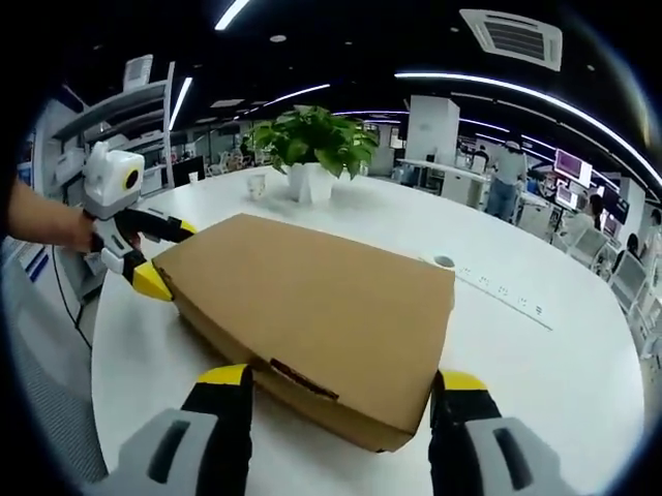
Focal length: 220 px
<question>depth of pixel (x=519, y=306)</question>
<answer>27cm.</answer>
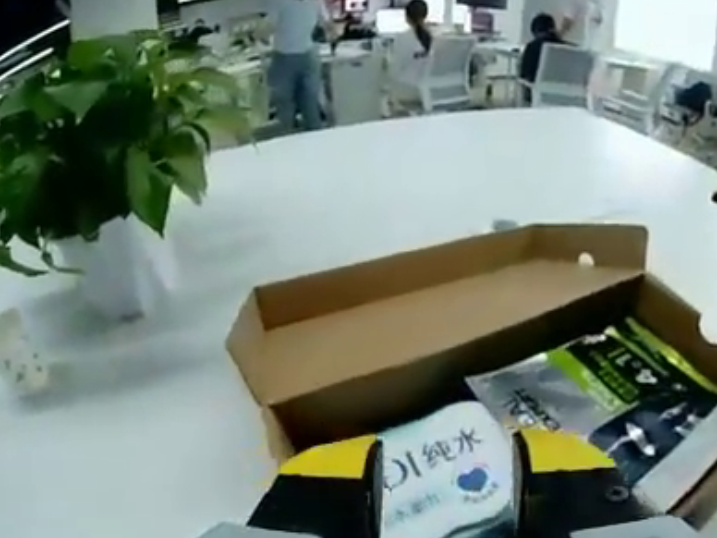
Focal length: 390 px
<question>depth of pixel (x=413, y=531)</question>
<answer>16cm.</answer>
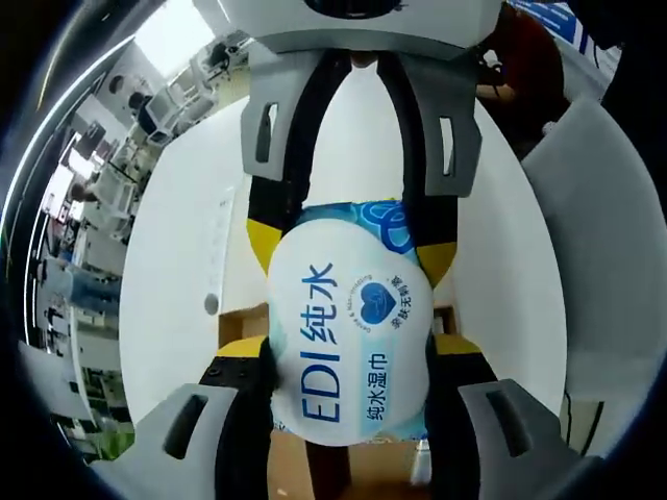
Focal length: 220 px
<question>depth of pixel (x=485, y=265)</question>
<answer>26cm.</answer>
